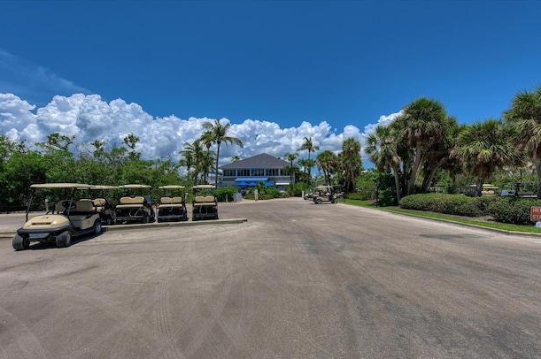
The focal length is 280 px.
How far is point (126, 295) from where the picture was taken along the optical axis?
4750mm

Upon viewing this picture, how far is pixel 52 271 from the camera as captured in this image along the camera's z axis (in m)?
6.33

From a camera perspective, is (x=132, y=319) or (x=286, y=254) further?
(x=286, y=254)

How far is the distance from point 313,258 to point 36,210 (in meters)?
25.6

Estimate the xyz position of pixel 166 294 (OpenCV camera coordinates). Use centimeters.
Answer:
(-181, 201, 477)

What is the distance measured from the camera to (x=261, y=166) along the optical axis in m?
55.1

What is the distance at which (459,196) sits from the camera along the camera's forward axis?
16520mm

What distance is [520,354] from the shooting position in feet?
9.66

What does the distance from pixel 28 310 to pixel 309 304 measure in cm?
446

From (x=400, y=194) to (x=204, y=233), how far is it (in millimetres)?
20631

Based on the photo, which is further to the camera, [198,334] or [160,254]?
[160,254]

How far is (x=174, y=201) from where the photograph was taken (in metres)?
14.1

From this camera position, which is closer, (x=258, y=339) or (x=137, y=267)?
(x=258, y=339)

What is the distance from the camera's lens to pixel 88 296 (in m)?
4.76

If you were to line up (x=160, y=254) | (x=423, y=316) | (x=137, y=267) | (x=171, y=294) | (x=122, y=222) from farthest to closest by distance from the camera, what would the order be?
(x=122, y=222)
(x=160, y=254)
(x=137, y=267)
(x=171, y=294)
(x=423, y=316)

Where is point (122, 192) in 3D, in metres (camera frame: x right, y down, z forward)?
(-12.57, 1.11, 23.22)

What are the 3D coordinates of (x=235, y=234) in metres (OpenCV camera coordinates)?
(-1.39, 2.17, 10.71)

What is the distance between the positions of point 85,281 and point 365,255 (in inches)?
253

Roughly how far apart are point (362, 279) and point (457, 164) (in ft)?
81.2

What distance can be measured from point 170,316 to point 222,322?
0.81 meters

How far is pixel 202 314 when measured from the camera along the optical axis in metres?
3.96

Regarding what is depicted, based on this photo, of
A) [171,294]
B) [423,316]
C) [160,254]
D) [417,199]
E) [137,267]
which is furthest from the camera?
[417,199]

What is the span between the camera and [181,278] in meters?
5.55
